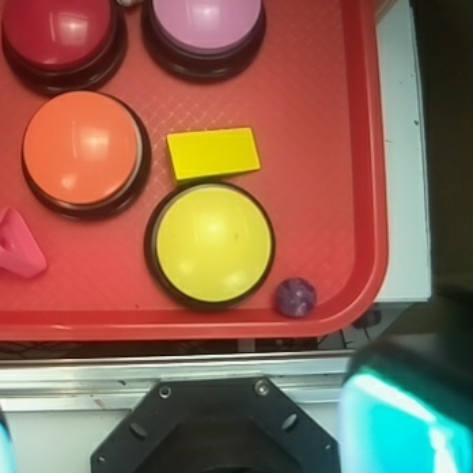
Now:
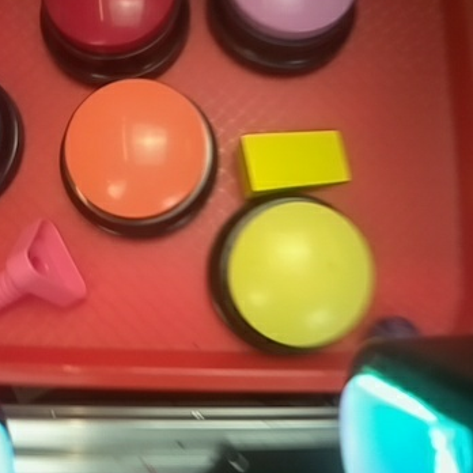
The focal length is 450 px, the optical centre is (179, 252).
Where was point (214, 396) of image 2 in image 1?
[153, 346]
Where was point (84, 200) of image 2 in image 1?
[41, 191]
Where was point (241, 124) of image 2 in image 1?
[171, 124]
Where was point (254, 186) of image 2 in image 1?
[178, 176]
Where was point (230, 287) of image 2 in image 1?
[159, 258]
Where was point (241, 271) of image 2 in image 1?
[165, 244]
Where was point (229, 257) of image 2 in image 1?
[157, 234]
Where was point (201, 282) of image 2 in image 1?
[141, 254]
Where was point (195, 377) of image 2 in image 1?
[135, 330]
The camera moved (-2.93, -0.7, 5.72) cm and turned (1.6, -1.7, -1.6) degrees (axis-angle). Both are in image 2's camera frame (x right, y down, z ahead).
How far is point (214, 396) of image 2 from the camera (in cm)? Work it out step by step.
Same point in image 1: (153, 346)
Lens distortion: small
Without the rotation = (153, 346) rotated by (-1.6, 1.7, 1.6) degrees = (163, 358)
Disparity in x = 163 - 214 = -51 px
Pixels from centre = 163 - 179 = -16 px
Depth = (focal length * move right - pixels from centre * move ahead) / disparity = (450 * (-2.93) - (-16) * 5.72) / (-51) = (-1318.5 - (-91.52)) / (-51) = -1226.98 / (-51) = 24.1 cm
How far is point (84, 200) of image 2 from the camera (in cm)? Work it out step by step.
Same point in image 1: (41, 191)
Lens distortion: small
Without the rotation = (41, 191) rotated by (-1.6, 1.7, 1.6) degrees = (57, 201)
Disparity in x = 57 - 84 = -27 px
Pixels from centre = 57 - 179 = -122 px
Depth = (focal length * move right - pixels from centre * move ahead) / disparity = (450 * (-2.93) - (-122) * 5.72) / (-27) = (-1318.5 - (-697.84)) / (-27) = -620.66 / (-27) = 23.0 cm
